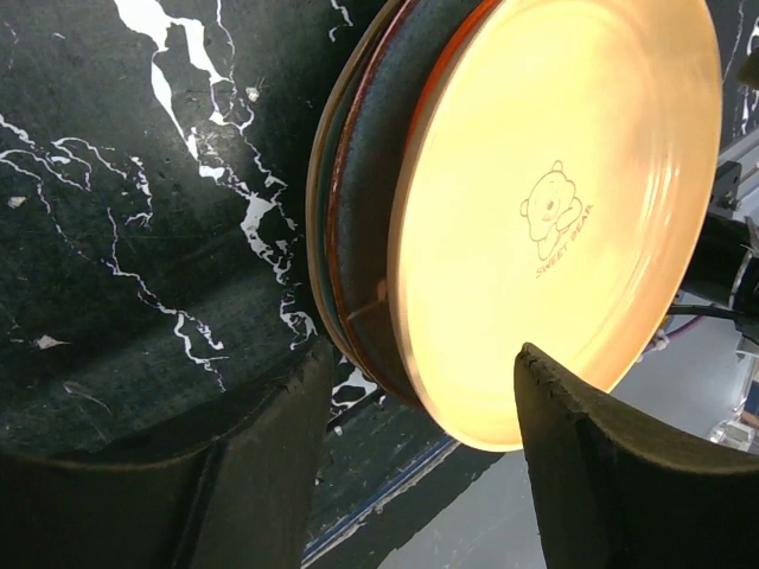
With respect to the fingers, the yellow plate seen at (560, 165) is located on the right.
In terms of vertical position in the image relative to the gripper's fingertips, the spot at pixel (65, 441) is further down.
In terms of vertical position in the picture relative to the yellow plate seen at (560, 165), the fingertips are further down.
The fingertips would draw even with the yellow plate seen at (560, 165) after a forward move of 9.6 centimeters.
